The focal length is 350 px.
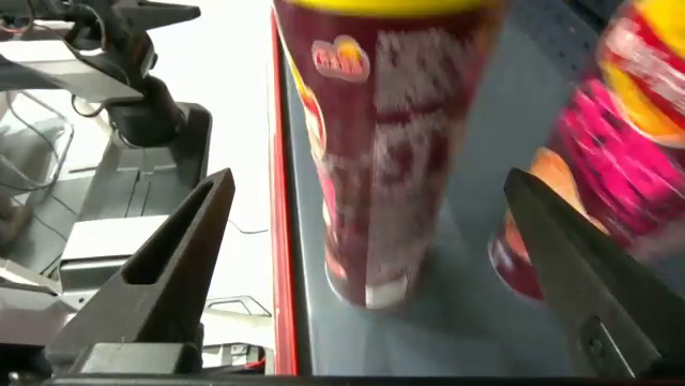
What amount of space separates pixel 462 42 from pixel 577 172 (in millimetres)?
109

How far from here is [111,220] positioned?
434mm

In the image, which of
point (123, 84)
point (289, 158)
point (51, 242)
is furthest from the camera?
point (51, 242)

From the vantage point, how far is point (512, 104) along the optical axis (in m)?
0.359

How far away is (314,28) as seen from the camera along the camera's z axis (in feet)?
0.273

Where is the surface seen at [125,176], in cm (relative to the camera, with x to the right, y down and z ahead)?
(-29.0, -2.2, 47.4)

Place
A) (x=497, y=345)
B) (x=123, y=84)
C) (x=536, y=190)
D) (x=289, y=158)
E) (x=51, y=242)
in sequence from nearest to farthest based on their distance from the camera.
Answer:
1. (x=536, y=190)
2. (x=497, y=345)
3. (x=289, y=158)
4. (x=123, y=84)
5. (x=51, y=242)

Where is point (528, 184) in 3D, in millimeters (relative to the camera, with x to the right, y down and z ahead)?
(58, -2, 108)

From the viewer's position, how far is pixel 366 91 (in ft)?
0.305

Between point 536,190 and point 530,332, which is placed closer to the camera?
point 536,190

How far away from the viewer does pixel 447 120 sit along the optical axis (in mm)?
107

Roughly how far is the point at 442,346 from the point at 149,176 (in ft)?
1.403

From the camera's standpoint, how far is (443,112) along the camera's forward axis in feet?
0.338

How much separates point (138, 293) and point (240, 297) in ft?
3.660

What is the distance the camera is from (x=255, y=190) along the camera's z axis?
1377mm

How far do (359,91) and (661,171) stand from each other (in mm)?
116

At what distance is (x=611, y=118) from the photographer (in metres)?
0.138

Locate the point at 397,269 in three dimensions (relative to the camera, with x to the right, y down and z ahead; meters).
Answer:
(0.029, 0.039, 0.177)

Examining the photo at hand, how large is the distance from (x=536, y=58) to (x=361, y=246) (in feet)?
1.233

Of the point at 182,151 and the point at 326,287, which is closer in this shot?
the point at 326,287

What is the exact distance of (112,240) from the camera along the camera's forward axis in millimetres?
418

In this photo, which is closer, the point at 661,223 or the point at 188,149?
the point at 661,223

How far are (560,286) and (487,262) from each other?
0.171 metres
